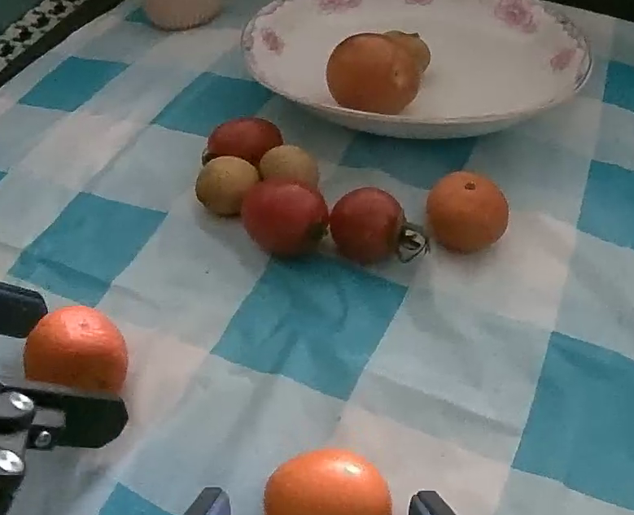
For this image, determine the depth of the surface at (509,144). 0.269m.
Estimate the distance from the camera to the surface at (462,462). 0.166m.
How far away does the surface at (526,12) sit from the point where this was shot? 0.315m.
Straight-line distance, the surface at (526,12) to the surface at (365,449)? 0.267m.
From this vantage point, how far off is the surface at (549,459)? 0.164m.
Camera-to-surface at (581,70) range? 0.259m.
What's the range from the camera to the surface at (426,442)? 0.171m.
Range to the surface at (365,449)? 0.171m.
